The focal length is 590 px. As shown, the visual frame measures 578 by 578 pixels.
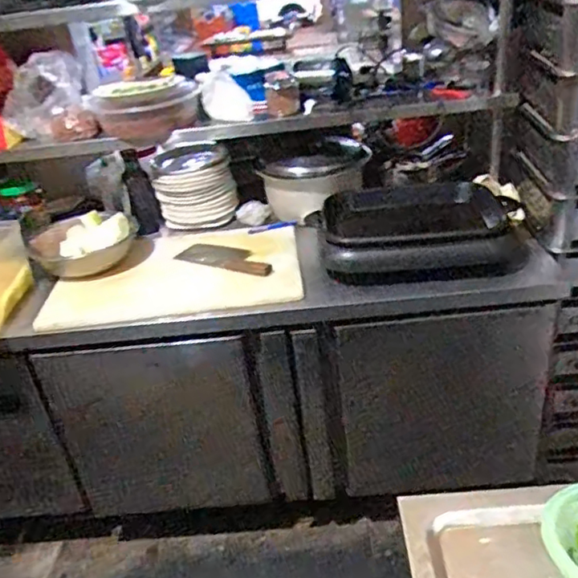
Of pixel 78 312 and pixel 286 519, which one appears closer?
pixel 78 312

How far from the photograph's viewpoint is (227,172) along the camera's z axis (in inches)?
63.89

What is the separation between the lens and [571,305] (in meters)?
1.41

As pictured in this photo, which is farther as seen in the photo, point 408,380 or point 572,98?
point 408,380

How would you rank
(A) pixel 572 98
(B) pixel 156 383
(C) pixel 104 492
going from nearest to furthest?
1. (A) pixel 572 98
2. (B) pixel 156 383
3. (C) pixel 104 492

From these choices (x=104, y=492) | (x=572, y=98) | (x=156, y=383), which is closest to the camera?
(x=572, y=98)

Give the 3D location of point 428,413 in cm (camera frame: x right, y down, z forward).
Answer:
(34.2, 30.5, 144.6)

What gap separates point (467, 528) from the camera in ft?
2.54

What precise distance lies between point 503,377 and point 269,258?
0.63 m

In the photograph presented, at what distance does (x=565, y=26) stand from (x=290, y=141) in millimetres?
685

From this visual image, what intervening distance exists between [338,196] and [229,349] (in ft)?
1.68

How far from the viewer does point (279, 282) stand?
1.37 m

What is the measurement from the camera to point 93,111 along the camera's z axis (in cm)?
136.1

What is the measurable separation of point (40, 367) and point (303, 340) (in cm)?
58.3

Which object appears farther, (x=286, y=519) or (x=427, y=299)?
(x=286, y=519)

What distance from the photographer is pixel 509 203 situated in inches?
54.53

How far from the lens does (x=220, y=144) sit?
60.83 inches

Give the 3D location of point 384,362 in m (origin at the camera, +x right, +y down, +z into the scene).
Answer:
(0.221, 0.169, 1.352)

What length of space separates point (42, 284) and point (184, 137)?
1.609ft

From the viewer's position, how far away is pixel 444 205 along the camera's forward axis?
152.7cm

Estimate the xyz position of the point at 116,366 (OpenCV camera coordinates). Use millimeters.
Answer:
(-386, 173, 1310)

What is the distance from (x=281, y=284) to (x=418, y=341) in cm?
33.7

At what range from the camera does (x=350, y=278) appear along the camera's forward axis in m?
1.29
